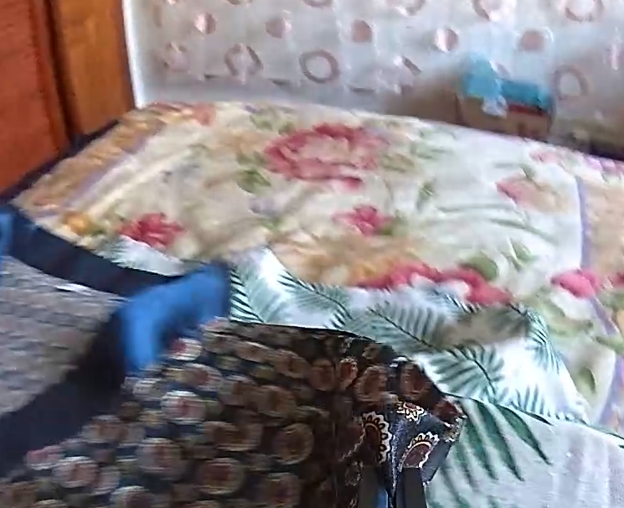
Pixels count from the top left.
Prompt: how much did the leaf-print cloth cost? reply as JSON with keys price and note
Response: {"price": null, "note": "can't tell the price from a photo"}

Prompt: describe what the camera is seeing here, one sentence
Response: A slightly blurry view of a bed with a floral cover, with a leaf-print cloth and dark patterned fabric lying on it, next to a pale wall with circle designs.

Prompt: Quick one: how much further out is the floral bedspread at (359, 199) than the patterned navy garment at (74, 500) (m)?
Response: Around 0.77 meters

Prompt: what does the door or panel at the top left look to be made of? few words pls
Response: Reddish-brown wood, by the look of it

